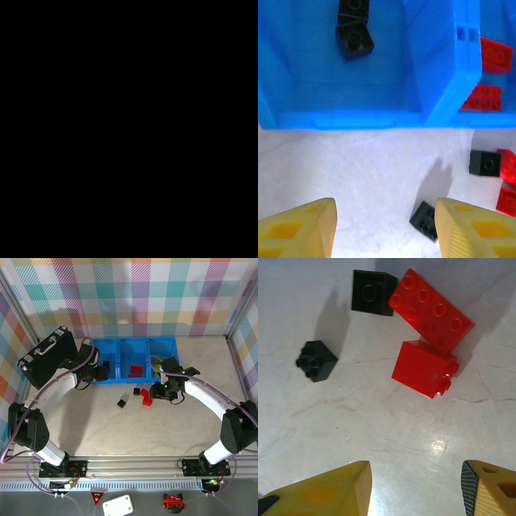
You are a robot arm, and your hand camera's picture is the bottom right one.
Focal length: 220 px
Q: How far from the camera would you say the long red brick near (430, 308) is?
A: 160 mm
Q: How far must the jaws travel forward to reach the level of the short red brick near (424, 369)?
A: 85 mm
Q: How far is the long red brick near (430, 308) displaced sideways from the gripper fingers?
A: right by 11 mm
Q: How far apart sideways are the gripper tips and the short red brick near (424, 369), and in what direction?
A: right by 6 mm
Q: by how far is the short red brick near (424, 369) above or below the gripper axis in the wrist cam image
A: up by 15 mm
